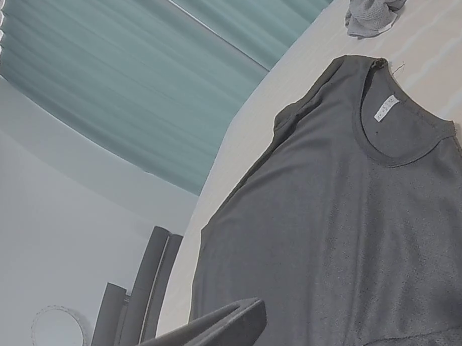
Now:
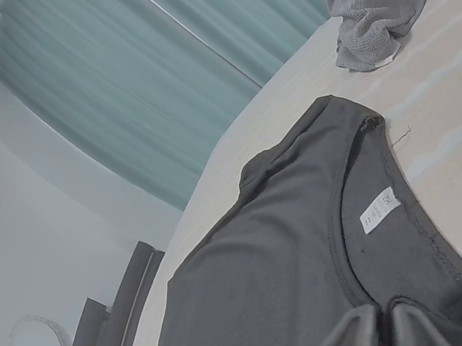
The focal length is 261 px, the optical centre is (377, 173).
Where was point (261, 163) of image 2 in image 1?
[291, 111]
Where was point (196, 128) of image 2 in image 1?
[208, 114]
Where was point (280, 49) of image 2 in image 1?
[285, 33]
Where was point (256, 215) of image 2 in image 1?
[290, 148]
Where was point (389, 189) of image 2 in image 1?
[391, 95]
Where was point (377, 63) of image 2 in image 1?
[379, 29]
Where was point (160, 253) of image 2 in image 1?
[176, 235]
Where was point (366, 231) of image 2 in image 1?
[378, 120]
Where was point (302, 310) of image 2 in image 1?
[337, 179]
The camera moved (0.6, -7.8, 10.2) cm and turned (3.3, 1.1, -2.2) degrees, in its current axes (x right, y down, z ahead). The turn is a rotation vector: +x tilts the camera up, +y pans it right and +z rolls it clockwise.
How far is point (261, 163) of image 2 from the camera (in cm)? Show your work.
Same point in image 1: (291, 111)
Lens distortion: too large to triangulate
Estimated depth ≈ 35.6 cm
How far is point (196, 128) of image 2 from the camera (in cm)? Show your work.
Same point in image 1: (208, 114)
Lens distortion: too large to triangulate
Estimated depth ≈ 169.0 cm
